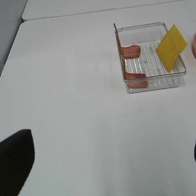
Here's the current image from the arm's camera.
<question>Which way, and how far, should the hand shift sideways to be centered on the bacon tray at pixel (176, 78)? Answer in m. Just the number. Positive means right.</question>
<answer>0.138</answer>
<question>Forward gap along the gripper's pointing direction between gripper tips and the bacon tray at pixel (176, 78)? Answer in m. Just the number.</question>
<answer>0.310</answer>
